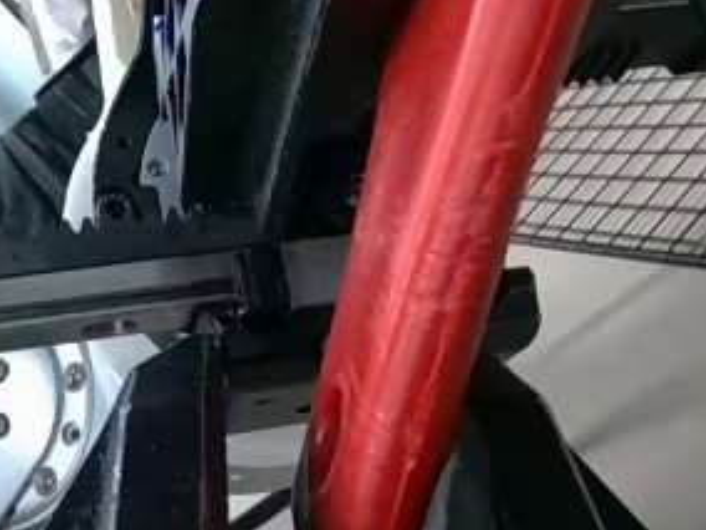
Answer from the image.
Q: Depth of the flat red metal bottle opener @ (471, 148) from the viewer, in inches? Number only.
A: 2.3
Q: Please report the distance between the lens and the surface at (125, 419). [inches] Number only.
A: 3.0
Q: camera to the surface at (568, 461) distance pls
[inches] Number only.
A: 2.9
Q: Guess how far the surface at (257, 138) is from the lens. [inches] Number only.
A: 3.7
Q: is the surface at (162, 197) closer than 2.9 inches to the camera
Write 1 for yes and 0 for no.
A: 0
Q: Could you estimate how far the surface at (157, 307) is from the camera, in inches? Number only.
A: 4.0
